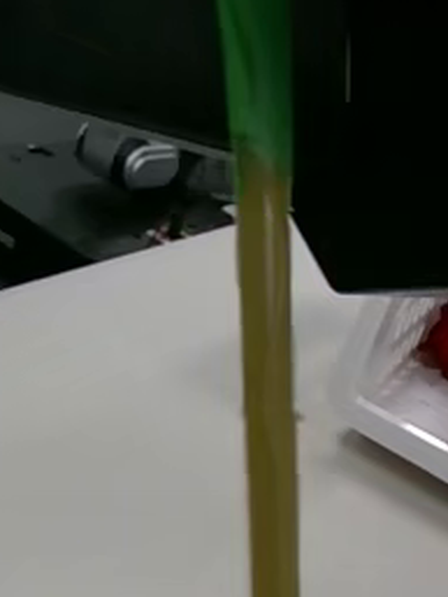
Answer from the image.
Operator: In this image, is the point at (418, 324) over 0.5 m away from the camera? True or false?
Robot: true
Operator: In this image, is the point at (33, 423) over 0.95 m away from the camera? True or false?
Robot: false
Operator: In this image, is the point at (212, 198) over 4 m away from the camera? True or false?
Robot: false
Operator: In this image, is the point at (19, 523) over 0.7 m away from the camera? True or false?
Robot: false
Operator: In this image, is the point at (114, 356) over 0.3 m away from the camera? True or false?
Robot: true
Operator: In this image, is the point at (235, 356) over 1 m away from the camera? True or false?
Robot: false
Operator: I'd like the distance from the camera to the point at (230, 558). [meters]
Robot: ~0.496 m
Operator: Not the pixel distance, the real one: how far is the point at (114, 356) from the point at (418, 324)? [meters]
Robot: ~0.268 m
